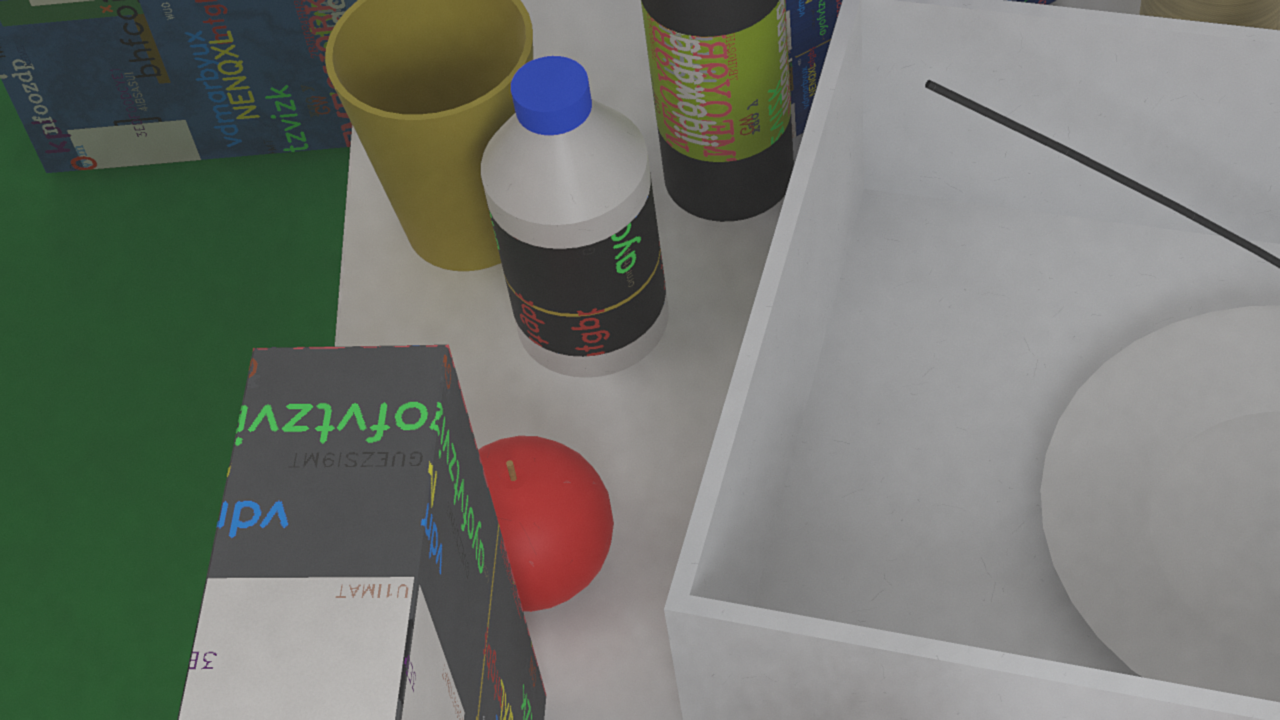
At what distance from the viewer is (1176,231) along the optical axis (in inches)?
35.43

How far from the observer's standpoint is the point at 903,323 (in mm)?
884

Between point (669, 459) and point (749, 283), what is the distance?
0.098 meters

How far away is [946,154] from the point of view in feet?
2.953

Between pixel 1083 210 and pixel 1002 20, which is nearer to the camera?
pixel 1002 20

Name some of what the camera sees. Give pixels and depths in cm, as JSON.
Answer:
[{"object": "bottle", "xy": [575, 225], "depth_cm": 80.8}]

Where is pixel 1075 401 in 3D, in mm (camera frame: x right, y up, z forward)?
(174, -17, 828)

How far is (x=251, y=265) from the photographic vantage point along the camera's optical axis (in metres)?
2.103

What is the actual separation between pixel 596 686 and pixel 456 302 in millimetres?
205

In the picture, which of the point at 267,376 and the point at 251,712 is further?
the point at 267,376

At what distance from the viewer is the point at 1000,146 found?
887 millimetres

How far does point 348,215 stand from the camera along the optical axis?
95.7 cm

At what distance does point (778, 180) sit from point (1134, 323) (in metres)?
0.169

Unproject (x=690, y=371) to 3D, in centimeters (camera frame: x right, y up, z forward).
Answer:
(2.2, -0.5, 88.3)

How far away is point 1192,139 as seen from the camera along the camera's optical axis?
2.803ft

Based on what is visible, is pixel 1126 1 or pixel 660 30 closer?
pixel 660 30

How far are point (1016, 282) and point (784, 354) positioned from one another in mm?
152

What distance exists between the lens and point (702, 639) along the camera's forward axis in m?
0.685
